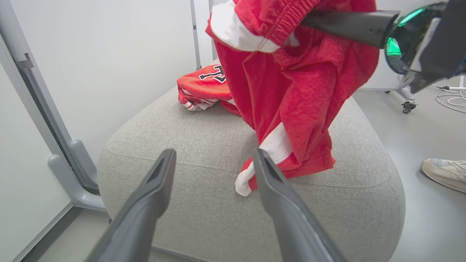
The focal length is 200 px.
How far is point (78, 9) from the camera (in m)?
0.57
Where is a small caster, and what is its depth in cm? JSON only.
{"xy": [410, 106], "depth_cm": 108.4}
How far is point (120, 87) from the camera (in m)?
0.78
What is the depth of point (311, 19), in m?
0.17
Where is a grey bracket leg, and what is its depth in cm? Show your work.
Pixel: (85, 199)
Edge pixels: (48, 159), (95, 209)
Size in pixels = sqrt((95 - 48)^2 + (209 - 159)^2) = 69 px
Actual size: about 19.8 cm
Depth = focal length * actual size / size in pixels = 200 * 19.8 / 69 = 57.4 cm
